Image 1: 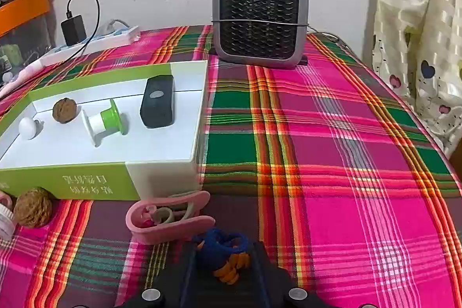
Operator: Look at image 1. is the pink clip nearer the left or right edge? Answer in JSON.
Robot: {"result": "left"}
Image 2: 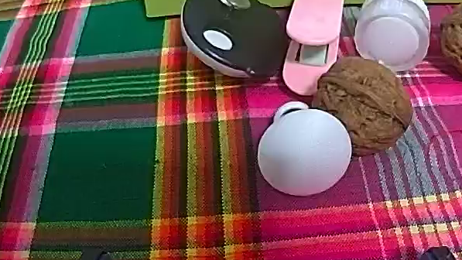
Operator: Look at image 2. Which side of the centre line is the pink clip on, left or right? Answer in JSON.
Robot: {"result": "right"}
